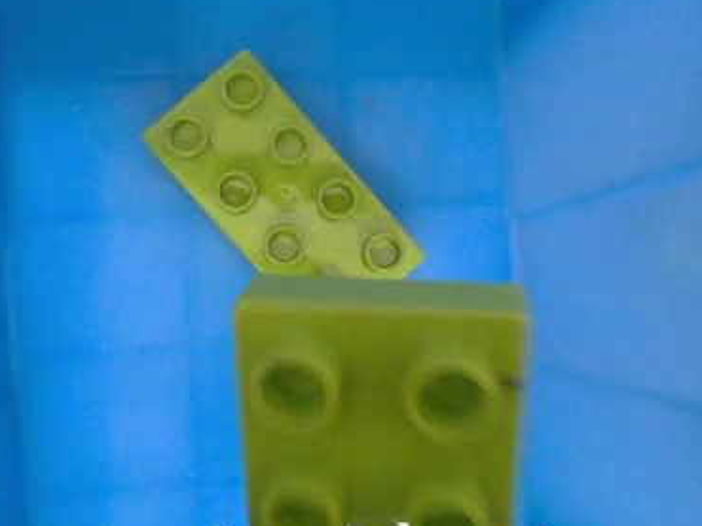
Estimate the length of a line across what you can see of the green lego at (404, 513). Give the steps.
Actual size ≈ 3.0 cm
Edges: (251, 509), (510, 517)
Size in the image = √((510 − 251)² + (517 − 509)²) = 259 px
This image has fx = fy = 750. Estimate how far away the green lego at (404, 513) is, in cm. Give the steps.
Distance = focal length × actual size / size in the image = 750 × 3.0 / 259 = 8.7 cm
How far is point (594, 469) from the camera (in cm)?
15.7
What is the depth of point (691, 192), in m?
0.120
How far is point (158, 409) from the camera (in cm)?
18.5
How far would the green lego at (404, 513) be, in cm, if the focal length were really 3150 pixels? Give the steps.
Distance = focal length × actual size / size in the image = 3150 × 3.0 / 259 = 36.5 cm
